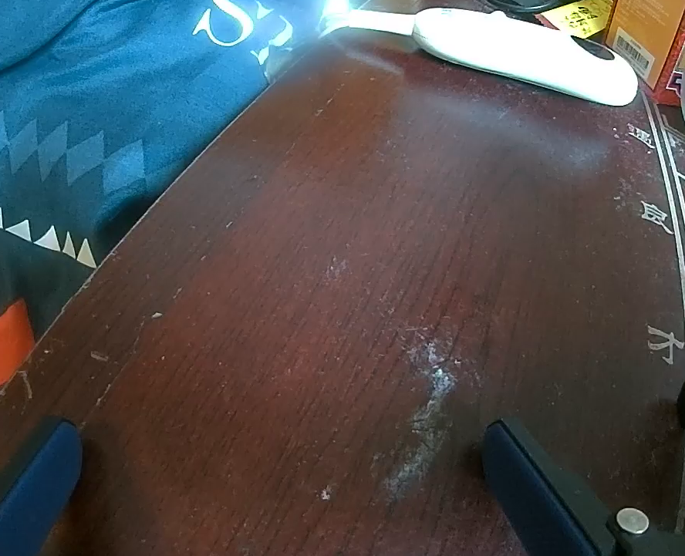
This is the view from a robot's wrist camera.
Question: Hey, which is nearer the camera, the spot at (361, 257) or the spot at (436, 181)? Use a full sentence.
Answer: When the spot at (361, 257) and the spot at (436, 181) are compared by distance to the camera, the closer is the spot at (361, 257).

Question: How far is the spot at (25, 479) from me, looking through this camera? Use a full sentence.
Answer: The depth of the spot at (25, 479) is 66mm.

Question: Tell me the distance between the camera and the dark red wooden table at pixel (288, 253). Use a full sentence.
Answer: The distance from the camera to the dark red wooden table at pixel (288, 253) is 128mm.

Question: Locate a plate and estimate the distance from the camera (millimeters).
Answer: This photo doesn't show any plate.

